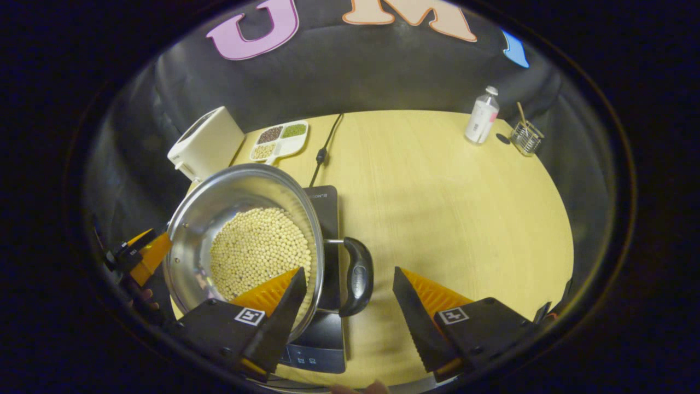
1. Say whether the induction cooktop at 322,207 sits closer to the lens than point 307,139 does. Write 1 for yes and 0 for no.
1
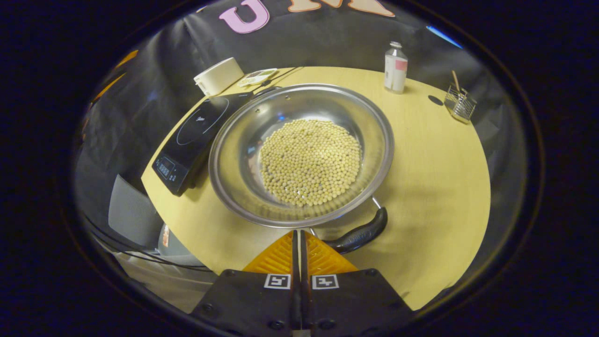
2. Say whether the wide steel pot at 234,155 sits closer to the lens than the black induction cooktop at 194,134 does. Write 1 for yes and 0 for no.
1
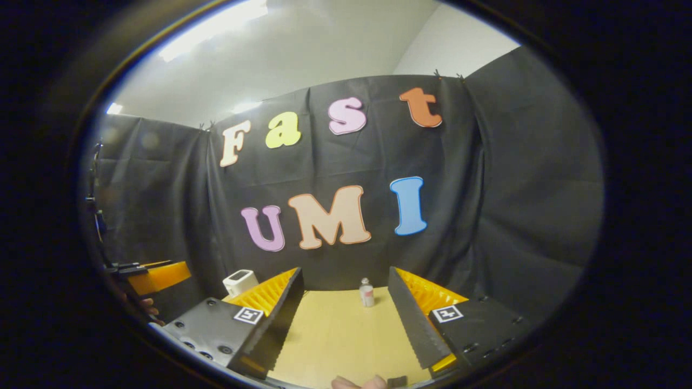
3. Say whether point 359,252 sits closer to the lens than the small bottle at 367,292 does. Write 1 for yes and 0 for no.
0
